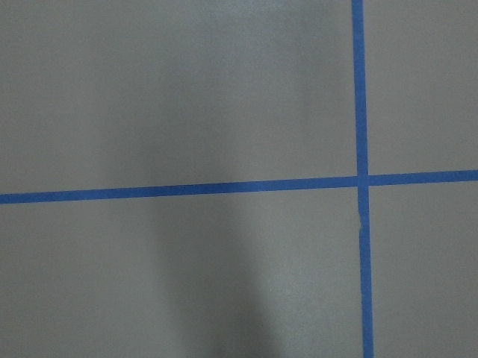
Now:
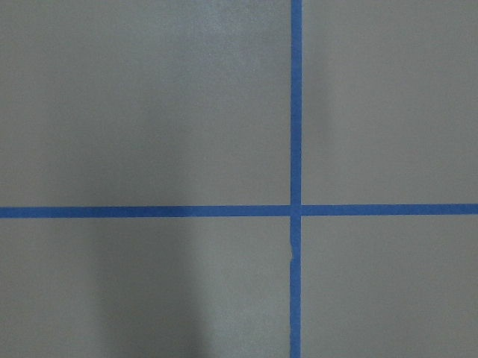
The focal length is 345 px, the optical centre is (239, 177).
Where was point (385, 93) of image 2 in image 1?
[453, 56]
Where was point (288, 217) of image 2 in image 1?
[355, 188]
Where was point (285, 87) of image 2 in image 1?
[348, 58]
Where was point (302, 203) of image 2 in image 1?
[369, 173]
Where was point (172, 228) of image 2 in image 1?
[243, 203]
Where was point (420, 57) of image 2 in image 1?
out of view
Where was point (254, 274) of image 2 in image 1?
[323, 243]
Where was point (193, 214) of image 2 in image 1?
[262, 189]
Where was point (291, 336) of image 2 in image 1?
[363, 302]
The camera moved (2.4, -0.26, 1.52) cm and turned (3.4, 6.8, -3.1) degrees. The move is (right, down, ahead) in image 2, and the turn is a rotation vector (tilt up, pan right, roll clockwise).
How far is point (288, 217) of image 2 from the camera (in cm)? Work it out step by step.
Match in image 1: (355, 188)
Lens distortion: small
Corrected for the turn = (355, 188) rotated by (-3.4, -6.8, 3.1) degrees = (310, 213)
Parallax in x = 310 - 288 = 22 px
Pixels from centre = 310 - 239 = 71 px
Depth = (focal length × move right - pixels from centre × move ahead) / parallax = (345 × 2.4 - 71 × 1.52) / 22 = (828 - 107.92) / 22 = 720.08 / 22 = 32.7 cm
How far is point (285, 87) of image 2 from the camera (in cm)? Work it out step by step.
Match in image 1: (348, 58)
Lens distortion: small
Corrected for the turn = (348, 58) rotated by (-3.4, -6.8, 3.1) degrees = (308, 88)
Parallax in x = 308 - 285 = 23 px
Pixels from centre = 308 - 239 = 69 px
Depth = (focal length × move right - pixels from centre × move ahead) / parallax = (345 × 2.4 - 69 × 1.52) / 23 = (828 - 104.88) / 23 = 723.12 / 23 = 31.4 cm
